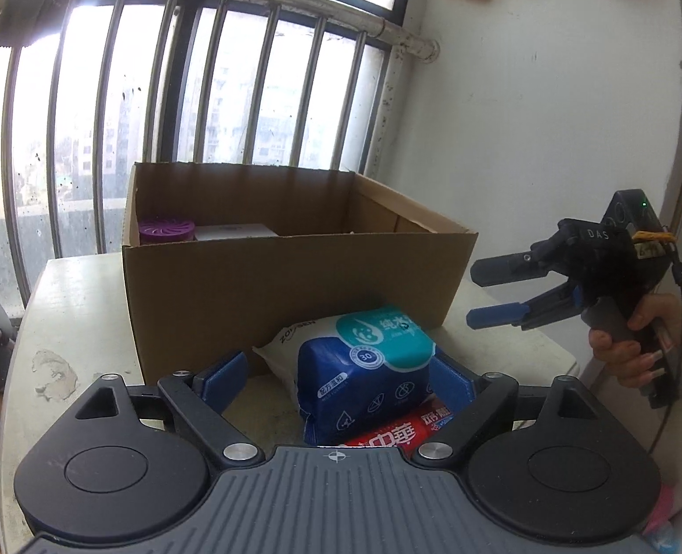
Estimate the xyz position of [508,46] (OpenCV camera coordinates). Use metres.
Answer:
(0.384, -0.530, 0.546)

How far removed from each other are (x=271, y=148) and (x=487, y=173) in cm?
52.5

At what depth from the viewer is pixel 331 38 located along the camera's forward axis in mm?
686

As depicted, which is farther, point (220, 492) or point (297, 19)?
point (297, 19)

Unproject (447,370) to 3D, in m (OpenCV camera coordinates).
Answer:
(0.039, 0.034, 0.113)

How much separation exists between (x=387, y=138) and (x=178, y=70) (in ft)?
2.015

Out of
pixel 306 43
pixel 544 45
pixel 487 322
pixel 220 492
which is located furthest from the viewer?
pixel 306 43

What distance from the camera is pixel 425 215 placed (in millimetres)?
330

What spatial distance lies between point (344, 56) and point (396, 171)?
0.363 meters

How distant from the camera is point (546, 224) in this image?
572 millimetres

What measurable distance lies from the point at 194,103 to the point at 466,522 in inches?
32.67

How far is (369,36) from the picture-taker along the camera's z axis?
705 mm

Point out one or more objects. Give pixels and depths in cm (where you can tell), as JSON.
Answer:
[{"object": "cardboard box", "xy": [294, 289]}, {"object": "barred window", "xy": [206, 100]}, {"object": "red packet", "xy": [404, 432]}, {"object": "purple-lidded tub", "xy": [165, 230]}, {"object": "small white carton", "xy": [237, 230]}, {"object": "white wall", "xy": [535, 122], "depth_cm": 54.8}]

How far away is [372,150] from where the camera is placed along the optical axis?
0.919 metres

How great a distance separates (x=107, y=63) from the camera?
452mm

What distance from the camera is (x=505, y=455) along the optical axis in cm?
5.5

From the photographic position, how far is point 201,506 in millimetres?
43

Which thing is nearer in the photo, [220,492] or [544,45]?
[220,492]
